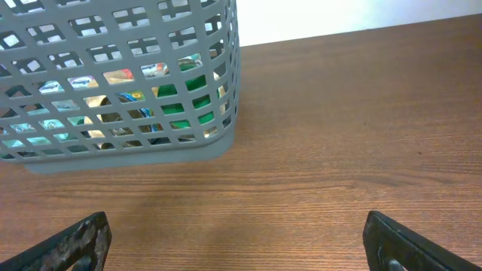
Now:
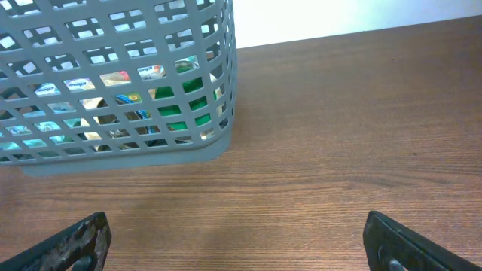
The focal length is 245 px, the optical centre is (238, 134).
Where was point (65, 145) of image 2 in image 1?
[68, 143]
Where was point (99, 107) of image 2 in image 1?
[103, 105]
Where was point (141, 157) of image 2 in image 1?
[144, 155]
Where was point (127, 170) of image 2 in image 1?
[130, 168]
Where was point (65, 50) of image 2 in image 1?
[68, 47]
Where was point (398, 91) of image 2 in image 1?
[403, 90]
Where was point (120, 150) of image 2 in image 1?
[123, 148]
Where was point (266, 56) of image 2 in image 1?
[270, 54]
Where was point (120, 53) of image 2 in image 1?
[124, 51]
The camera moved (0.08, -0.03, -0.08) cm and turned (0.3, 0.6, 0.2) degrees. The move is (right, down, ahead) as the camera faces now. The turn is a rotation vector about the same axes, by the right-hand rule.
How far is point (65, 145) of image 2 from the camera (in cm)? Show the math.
Same point in image 1: (68, 143)
Lens distortion: small
Corrected for the turn = (68, 143) rotated by (-0.3, -0.6, -0.2) degrees = (64, 145)
Shift in x = 64 − 65 = -1 px, too small to triangulate
Depth ≈ 30.2 cm
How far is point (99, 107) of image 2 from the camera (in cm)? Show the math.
Same point in image 1: (103, 105)
Lens distortion: small
Corrected for the turn = (103, 105) rotated by (-0.3, -0.6, -0.2) degrees = (100, 107)
Shift in x = 100 − 99 = 1 px, too small to triangulate
Depth ≈ 26.3 cm
